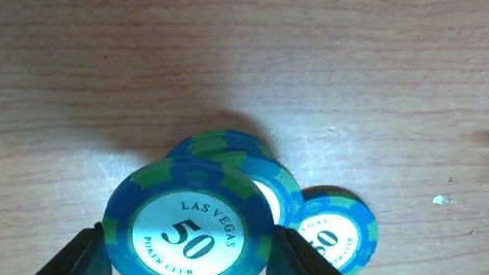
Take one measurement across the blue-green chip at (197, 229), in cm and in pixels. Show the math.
Actual size ≈ 3.7 cm
Edges: (103, 218), (271, 239)
Apparent size = √((271 - 103)² + (239 - 218)²) = 169 px
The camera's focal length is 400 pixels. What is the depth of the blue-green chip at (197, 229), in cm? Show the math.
Distance = focal length · actual size / apparent size = 400 · 3.7 / 169 = 8.8 cm
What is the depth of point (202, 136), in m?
0.116
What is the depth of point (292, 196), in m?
0.112
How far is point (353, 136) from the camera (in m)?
0.123
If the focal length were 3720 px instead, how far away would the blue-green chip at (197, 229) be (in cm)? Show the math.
Distance = focal length · actual size / apparent size = 3720 · 3.7 / 169 = 81.4 cm
